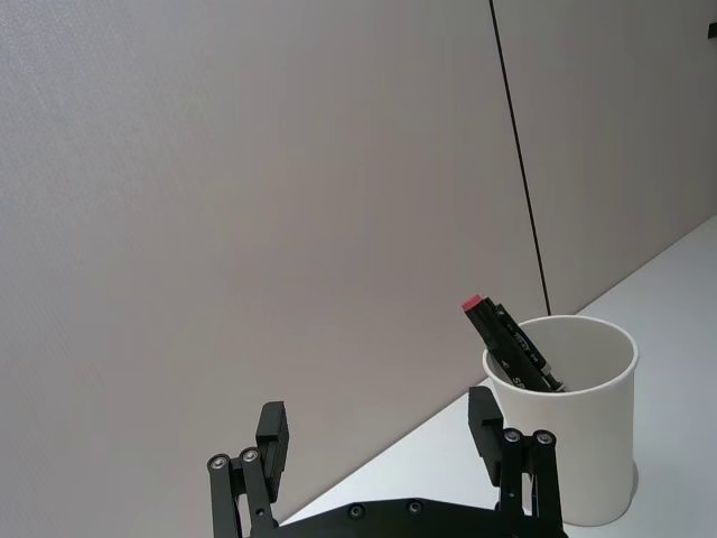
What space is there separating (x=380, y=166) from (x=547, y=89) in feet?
0.744

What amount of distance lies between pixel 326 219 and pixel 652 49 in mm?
492

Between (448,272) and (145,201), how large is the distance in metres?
0.263

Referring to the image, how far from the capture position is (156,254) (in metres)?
0.287

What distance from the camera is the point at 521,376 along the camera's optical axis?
0.936 feet

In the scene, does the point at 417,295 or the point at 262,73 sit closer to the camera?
the point at 262,73

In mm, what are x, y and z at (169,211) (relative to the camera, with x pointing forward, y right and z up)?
(290, -125, 33)

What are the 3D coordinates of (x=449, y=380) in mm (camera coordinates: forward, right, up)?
(427, 87, -115)

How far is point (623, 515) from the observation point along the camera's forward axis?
0.272 m

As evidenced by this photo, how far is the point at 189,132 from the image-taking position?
0.292m

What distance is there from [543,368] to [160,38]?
12.75 inches

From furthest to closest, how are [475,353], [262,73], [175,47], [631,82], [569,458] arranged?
[631,82] → [475,353] → [262,73] → [175,47] → [569,458]

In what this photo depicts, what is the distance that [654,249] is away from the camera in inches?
23.60

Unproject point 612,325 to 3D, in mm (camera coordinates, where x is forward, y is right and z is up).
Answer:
(276, 159, -40)

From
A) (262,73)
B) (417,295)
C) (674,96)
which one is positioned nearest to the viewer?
(262,73)

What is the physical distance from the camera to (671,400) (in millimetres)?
359

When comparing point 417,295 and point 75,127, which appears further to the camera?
point 417,295

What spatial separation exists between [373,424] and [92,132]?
0.305 m

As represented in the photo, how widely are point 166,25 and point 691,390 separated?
19.01 inches

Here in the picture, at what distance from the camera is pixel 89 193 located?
10.46 inches

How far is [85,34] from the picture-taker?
25.9 centimetres

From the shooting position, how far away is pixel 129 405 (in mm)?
285

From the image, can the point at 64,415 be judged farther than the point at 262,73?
No
